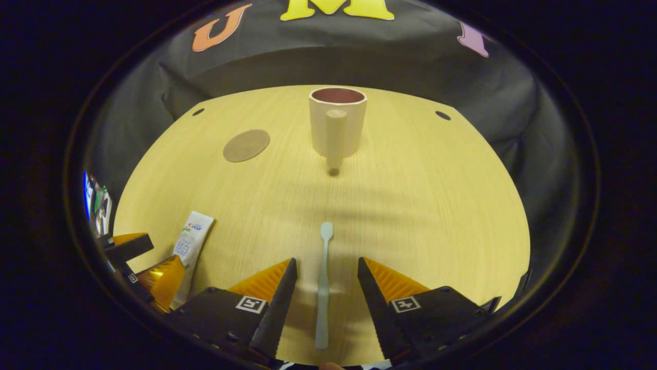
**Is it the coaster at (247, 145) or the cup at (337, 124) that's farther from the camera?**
That's the coaster.

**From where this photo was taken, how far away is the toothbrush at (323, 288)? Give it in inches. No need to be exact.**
Roughly 6 in.

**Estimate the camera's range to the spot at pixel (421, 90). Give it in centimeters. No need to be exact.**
That's 41 cm.

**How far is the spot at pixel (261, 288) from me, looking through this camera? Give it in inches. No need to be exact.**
Somewhere near 4 in.

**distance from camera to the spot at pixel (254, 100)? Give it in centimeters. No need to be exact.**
41 cm.

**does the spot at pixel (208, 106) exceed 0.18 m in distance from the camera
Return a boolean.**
True

